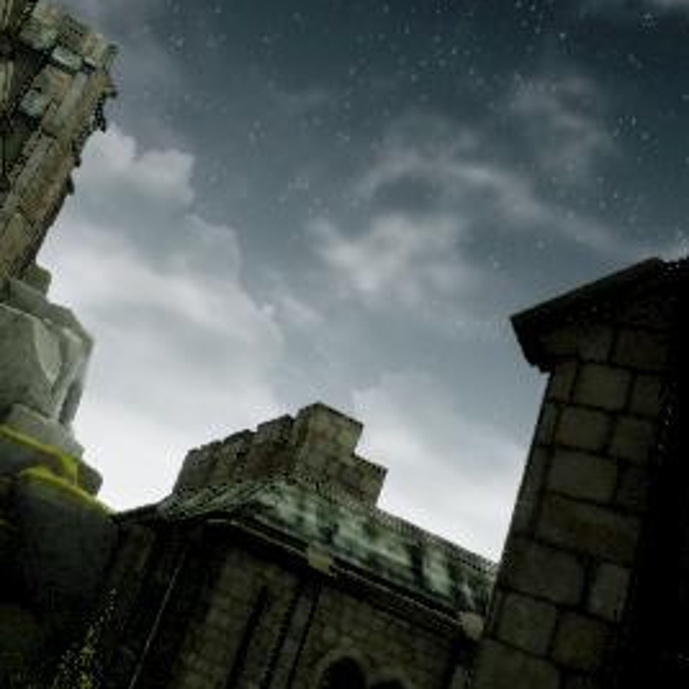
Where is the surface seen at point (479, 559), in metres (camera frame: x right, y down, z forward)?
(3.07, 5.13, 21.28)

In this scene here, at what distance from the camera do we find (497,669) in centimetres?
575

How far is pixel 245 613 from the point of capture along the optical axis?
57.3 ft

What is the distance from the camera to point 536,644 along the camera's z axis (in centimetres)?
575

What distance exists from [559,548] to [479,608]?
1479cm

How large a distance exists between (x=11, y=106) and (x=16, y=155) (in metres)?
6.92

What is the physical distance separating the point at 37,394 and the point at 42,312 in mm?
4916

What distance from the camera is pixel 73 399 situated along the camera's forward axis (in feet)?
147

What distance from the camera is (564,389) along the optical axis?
6.47 meters

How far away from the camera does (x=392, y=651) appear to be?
18.4 m

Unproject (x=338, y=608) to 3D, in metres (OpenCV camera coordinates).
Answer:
(-0.28, 5.53, 18.15)

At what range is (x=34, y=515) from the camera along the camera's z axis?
2858cm

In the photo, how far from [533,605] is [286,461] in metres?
15.2

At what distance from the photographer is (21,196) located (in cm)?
3927

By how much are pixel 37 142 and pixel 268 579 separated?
3068cm

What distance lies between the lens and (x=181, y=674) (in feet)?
54.9

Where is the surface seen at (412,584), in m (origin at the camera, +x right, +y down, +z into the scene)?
(1.34, 5.27, 19.24)
